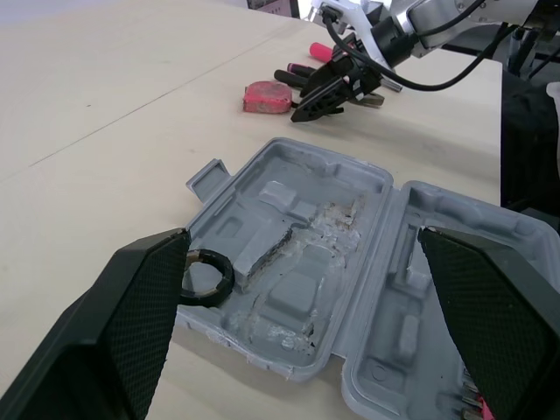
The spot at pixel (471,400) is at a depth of 17.8cm.
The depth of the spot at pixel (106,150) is 34.3cm.
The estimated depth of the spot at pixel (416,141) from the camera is 39.1cm.
